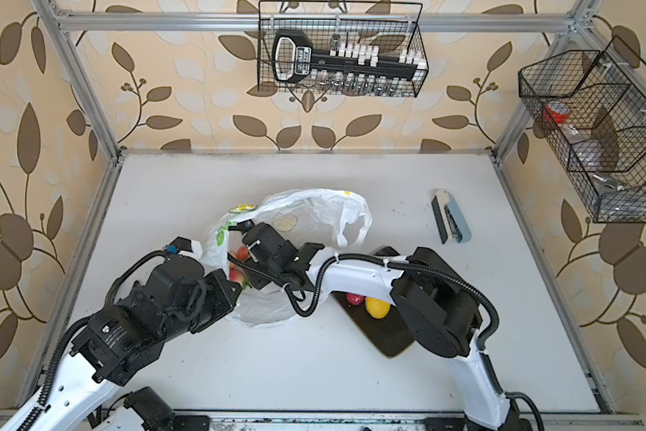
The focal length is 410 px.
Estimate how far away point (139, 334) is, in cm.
49.1
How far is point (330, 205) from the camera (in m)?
0.78
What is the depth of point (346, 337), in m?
0.87
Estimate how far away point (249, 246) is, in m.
0.75
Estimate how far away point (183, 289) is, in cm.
52.4
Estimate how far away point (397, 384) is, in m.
0.82
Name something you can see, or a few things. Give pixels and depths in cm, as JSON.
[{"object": "grey blue stapler", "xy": [447, 215], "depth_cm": 104.3}]
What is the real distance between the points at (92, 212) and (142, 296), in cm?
73.1
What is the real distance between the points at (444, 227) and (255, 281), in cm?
50.0
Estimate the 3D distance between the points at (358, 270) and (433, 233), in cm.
51.9
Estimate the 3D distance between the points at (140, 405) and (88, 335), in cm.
25.0
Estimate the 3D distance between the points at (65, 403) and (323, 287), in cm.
38.7
